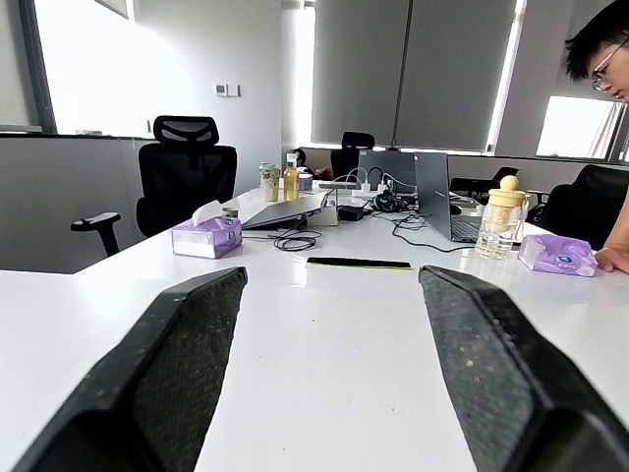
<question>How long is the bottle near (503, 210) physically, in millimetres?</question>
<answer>181 millimeters.</answer>
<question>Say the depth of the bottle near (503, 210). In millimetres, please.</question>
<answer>654 millimeters.</answer>
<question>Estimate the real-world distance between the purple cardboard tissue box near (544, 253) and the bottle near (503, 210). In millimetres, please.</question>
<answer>118 millimeters.</answer>
